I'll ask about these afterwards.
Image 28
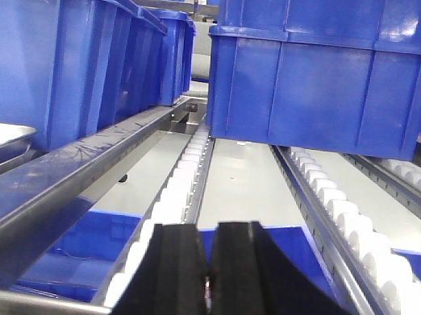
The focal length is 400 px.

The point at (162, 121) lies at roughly 75 centimeters from the camera.
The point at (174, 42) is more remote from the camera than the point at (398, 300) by 63 centimeters.
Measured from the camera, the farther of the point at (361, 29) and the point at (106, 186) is the point at (361, 29).
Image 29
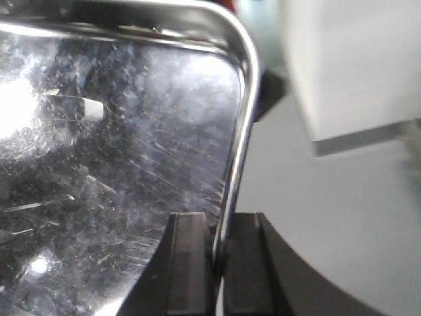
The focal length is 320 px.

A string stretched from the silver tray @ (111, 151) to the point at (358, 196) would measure 114 centimeters.
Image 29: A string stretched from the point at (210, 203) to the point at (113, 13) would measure 11 centimeters.
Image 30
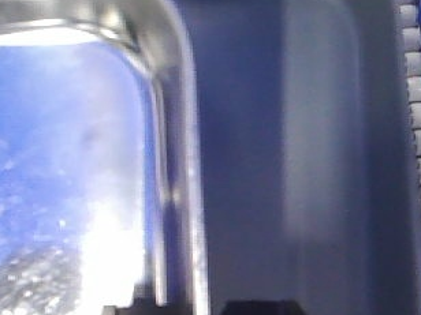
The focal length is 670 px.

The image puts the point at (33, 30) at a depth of 19 centimeters.
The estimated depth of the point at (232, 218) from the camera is 20 centimeters.
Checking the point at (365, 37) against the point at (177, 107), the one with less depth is the point at (177, 107).
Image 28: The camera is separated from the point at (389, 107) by 61 centimeters.
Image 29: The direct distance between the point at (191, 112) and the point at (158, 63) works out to 3 centimeters.
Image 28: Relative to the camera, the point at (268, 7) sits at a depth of 58 centimeters.
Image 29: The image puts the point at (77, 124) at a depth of 18 centimeters.
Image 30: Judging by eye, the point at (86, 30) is 19 centimeters from the camera.
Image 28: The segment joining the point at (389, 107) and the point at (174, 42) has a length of 49 centimeters.
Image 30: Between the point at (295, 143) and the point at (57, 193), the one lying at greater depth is the point at (295, 143).
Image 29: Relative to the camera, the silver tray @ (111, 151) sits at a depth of 17 centimeters.
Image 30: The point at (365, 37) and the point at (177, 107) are 7 centimeters apart.
